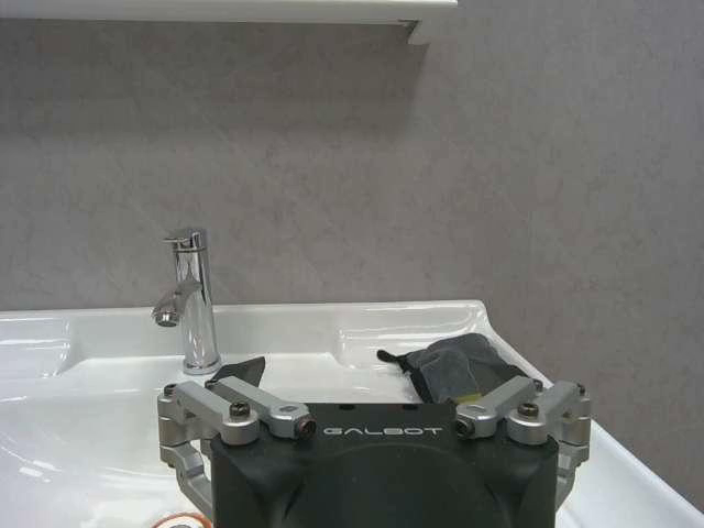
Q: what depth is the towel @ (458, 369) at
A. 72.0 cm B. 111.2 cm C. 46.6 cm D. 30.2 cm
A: C.
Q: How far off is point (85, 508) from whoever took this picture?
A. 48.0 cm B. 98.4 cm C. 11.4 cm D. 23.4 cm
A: A.
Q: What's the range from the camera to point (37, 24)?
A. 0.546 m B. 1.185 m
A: A.
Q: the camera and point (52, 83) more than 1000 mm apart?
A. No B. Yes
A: A.
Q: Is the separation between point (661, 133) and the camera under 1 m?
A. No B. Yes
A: B.
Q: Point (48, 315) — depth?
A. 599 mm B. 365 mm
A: A.
